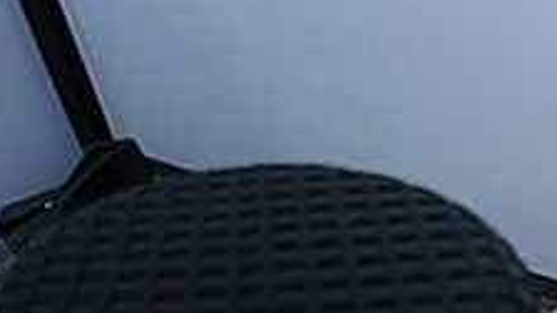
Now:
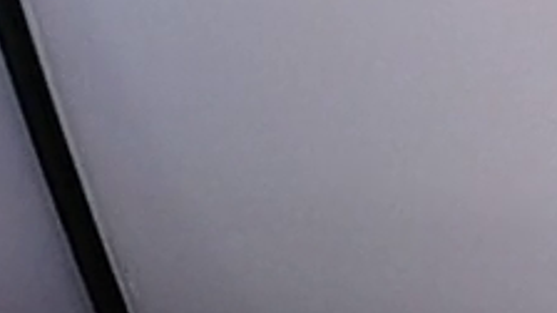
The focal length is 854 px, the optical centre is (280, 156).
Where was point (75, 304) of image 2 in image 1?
[16, 42]
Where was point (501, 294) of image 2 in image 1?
out of view
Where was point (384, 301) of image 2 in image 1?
[383, 6]
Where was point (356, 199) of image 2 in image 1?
out of view
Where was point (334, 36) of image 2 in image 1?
out of view
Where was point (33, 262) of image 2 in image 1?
out of view
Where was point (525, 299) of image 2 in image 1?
out of view
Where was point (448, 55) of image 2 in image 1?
out of view
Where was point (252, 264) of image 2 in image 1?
out of view
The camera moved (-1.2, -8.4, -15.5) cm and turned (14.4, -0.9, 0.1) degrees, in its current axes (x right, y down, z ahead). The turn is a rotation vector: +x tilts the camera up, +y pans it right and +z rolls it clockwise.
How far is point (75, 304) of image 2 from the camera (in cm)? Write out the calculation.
In image 1: (16, 42)
Lens distortion: too large to triangulate
Depth ≈ 103.0 cm
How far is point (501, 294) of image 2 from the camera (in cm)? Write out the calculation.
In image 1: out of view, so can't triangulate
Depth ≈ 64.8 cm
